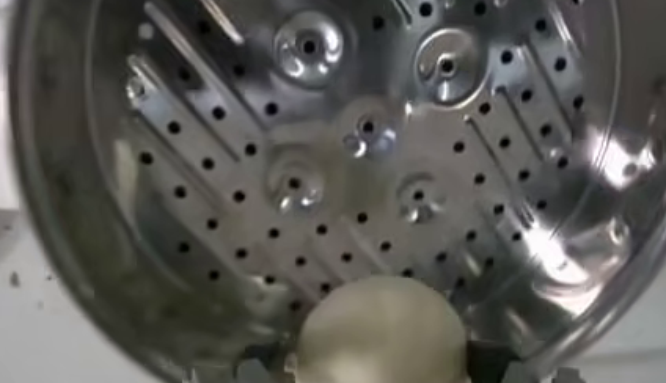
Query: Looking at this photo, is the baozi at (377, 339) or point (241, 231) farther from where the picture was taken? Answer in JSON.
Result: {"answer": "point (241, 231)"}
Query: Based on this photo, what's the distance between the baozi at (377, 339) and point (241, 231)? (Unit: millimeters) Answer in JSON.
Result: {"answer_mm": 115}
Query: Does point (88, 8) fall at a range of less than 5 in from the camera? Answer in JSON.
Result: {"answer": false}
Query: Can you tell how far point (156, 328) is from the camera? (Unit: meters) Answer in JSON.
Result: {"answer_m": 0.256}
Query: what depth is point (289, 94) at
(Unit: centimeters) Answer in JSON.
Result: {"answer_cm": 27.3}
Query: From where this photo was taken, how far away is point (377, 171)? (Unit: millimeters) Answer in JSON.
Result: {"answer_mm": 292}
